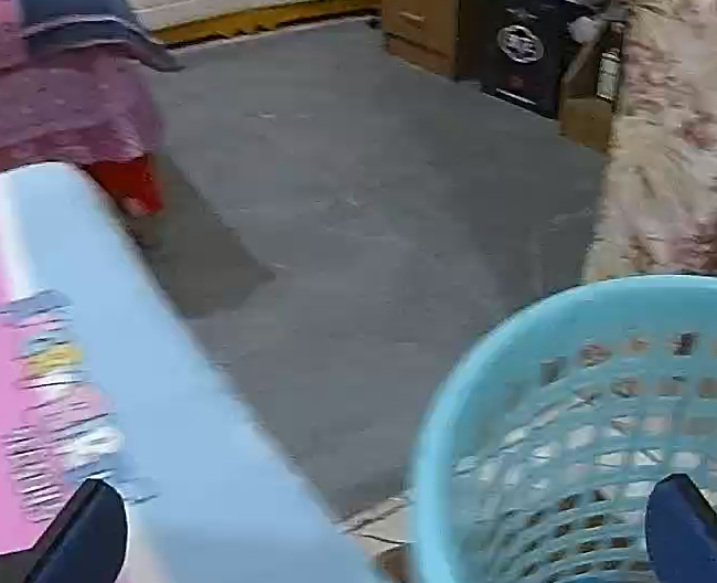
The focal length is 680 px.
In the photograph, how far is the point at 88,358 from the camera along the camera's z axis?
26.8cm

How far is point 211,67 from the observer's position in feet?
7.05

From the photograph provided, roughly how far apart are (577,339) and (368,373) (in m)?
0.72

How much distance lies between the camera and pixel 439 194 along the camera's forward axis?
1408 millimetres

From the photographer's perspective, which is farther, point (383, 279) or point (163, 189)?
point (163, 189)

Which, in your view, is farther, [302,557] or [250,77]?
[250,77]

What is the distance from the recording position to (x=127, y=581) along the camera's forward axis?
18.9 centimetres

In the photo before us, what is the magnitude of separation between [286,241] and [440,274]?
30.0cm

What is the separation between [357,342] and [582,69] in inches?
39.78

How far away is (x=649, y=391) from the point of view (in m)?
0.30

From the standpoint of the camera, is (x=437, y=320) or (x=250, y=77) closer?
(x=437, y=320)

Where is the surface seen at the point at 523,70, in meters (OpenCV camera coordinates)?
(0.449, -0.609, 1.768)

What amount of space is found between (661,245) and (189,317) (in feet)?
2.41

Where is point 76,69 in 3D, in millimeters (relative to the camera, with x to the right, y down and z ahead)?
(-422, -332, 921)

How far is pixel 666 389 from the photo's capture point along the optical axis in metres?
0.30

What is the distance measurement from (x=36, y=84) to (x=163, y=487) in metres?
0.88

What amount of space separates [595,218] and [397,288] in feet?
1.55

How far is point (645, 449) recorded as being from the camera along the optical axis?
32.1cm

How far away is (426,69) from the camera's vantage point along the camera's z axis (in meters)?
2.06

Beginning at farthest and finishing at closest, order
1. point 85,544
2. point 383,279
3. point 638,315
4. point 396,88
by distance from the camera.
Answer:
point 396,88 > point 383,279 > point 638,315 > point 85,544

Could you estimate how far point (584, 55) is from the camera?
157.5cm

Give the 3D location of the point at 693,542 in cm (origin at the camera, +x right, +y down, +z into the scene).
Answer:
(5.0, 3.8, 8.8)

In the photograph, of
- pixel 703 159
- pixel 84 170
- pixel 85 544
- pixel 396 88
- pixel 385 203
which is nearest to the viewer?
pixel 85 544
